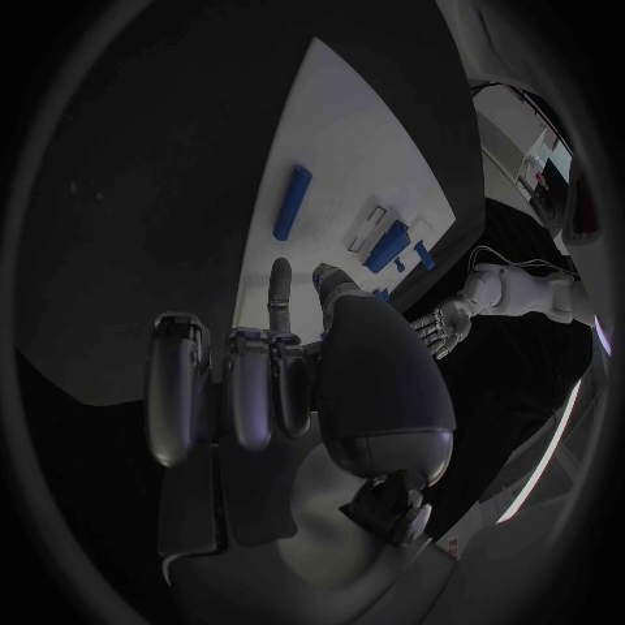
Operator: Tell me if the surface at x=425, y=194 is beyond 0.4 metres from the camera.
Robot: No.
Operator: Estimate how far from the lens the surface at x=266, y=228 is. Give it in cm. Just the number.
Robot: 14.1
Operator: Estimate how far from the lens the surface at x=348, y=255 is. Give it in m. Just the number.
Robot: 0.224
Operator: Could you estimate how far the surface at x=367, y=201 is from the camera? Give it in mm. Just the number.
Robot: 164
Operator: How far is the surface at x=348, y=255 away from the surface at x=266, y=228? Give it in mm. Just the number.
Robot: 122
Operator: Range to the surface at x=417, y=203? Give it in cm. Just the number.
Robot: 19.7
